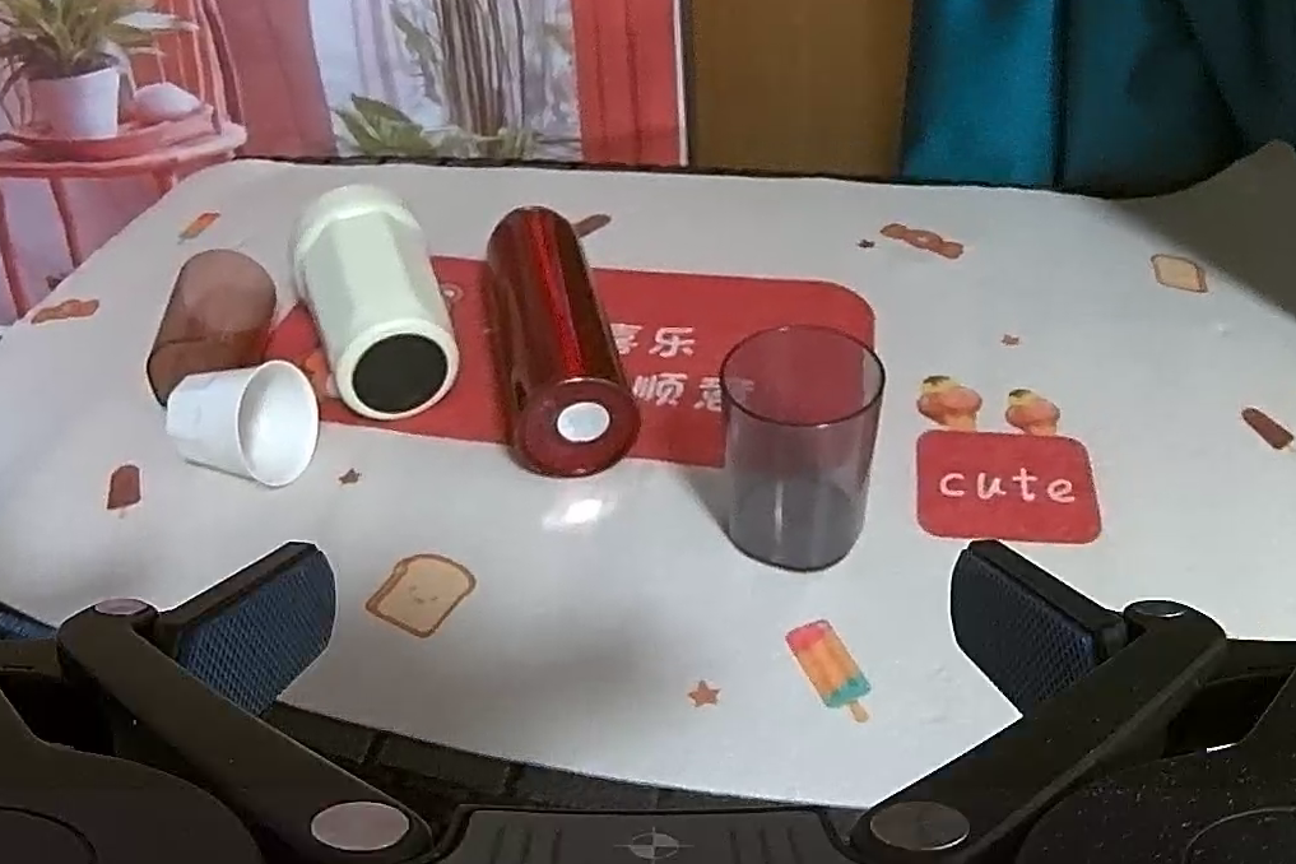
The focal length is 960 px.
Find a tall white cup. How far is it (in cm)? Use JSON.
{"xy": [372, 316], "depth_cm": 48.6}
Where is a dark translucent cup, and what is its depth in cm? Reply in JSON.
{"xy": [803, 447], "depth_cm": 37.0}
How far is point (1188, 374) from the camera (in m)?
0.503
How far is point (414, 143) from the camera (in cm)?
100.5
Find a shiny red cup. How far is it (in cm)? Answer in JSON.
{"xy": [557, 342], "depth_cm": 48.9}
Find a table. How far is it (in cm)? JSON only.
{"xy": [1197, 516], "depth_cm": 41.4}
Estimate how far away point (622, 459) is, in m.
0.476
